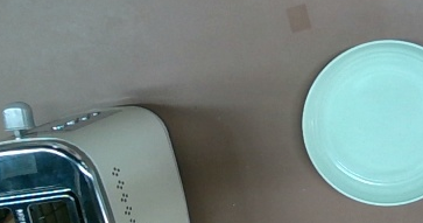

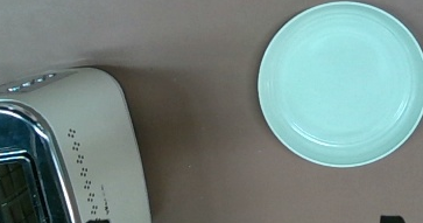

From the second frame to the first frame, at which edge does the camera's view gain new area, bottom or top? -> top
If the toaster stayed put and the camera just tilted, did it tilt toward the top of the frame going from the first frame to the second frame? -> no
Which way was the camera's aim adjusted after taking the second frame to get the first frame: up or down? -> up
